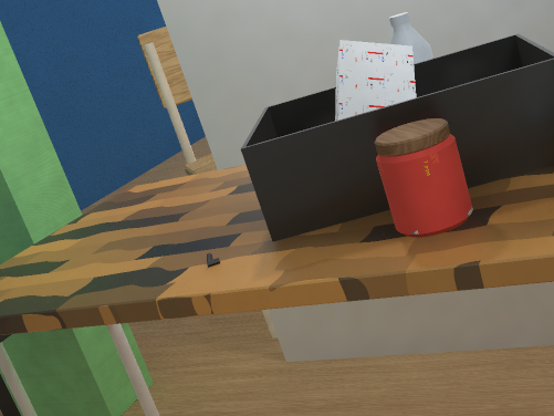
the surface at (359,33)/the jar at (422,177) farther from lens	surface at (359,33)
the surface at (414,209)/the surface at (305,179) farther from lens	surface at (305,179)
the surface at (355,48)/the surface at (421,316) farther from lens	surface at (421,316)
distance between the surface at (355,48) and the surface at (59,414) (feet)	4.7
